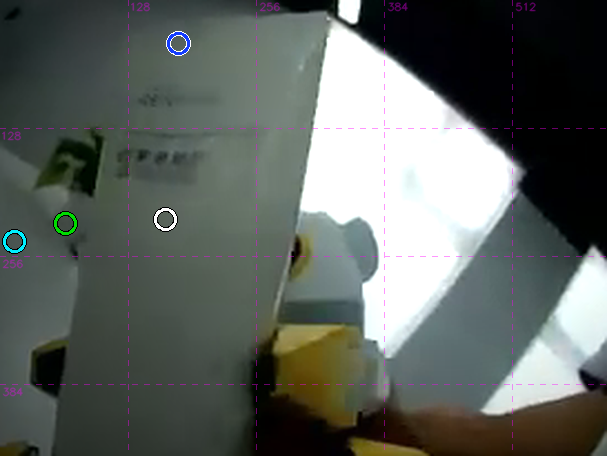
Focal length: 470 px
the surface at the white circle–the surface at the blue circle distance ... 1.9 inches
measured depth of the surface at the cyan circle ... 29.2 inches
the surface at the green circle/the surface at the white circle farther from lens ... The surface at the green circle
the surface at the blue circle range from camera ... 4.4 inches
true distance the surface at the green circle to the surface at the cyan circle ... 15.0 inches
